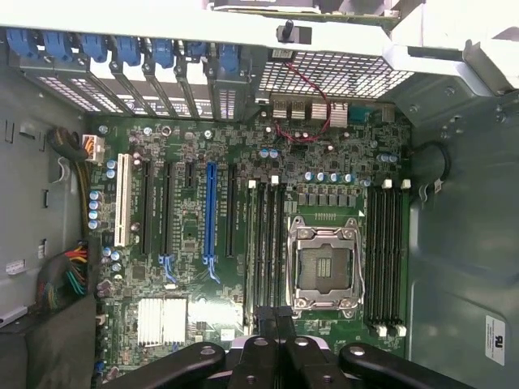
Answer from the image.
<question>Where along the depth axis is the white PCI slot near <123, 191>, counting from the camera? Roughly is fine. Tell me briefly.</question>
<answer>Somewhere near 30 cm.</answer>
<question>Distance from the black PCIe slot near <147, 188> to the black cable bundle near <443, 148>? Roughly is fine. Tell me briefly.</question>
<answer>Estimated: 28 cm.</answer>
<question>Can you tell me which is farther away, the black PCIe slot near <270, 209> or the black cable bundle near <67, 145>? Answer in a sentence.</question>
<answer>I think the black PCIe slot.</answer>
